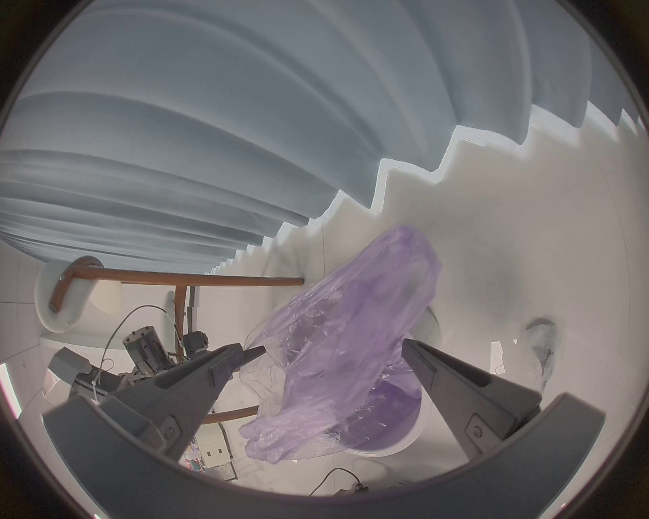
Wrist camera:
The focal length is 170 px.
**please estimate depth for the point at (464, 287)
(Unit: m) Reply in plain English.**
The distance between the lens and the point at (464, 287) is 0.276 metres.

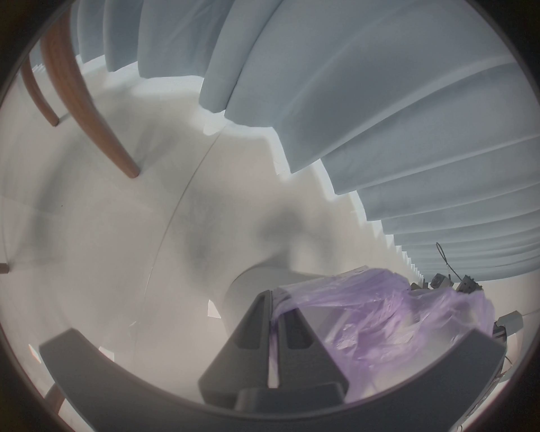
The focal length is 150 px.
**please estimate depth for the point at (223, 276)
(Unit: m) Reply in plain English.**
The distance between the lens and the point at (223, 276) is 0.267 metres.

